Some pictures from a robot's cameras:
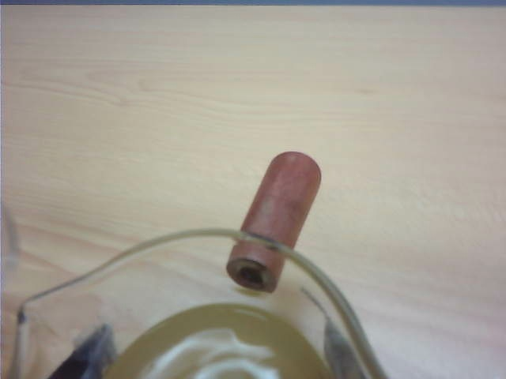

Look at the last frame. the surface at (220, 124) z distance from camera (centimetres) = 22.7
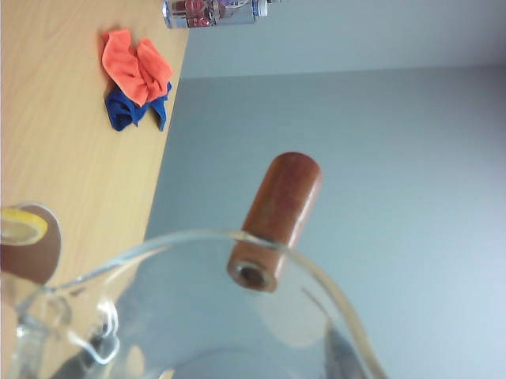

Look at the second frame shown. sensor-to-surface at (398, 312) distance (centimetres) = 159.3
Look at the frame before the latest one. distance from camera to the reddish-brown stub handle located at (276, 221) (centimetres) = 9.7
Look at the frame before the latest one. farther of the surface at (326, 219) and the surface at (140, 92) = surface at (140, 92)
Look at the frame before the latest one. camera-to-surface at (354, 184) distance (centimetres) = 17.7
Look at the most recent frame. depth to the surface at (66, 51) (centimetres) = 48.3
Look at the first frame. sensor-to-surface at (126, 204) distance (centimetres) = 17.6
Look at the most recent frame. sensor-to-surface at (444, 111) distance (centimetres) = 219.6
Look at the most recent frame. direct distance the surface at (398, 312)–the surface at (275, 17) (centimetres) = 177.2
